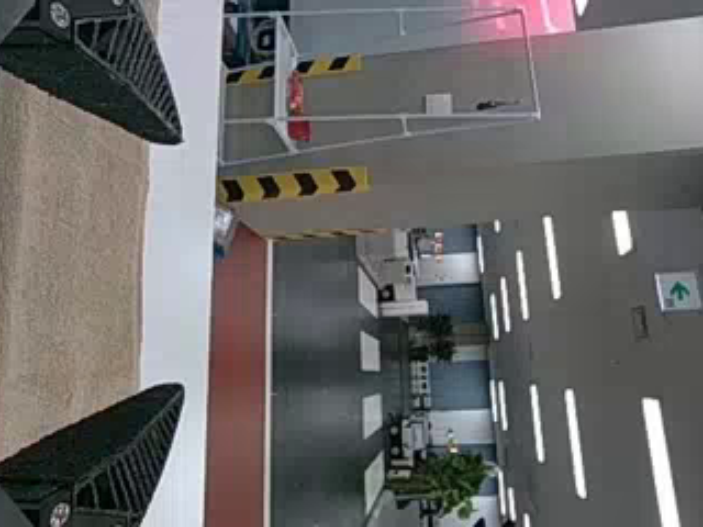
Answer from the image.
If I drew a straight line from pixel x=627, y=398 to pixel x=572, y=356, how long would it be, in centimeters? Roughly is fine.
166 centimeters
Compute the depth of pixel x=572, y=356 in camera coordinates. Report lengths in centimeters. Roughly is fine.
568 centimeters
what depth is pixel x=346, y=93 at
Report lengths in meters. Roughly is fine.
2.38 meters
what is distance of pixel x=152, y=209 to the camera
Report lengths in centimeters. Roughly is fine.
50 centimeters
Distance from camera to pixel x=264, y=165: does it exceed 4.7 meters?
no
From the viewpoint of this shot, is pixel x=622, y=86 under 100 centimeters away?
no
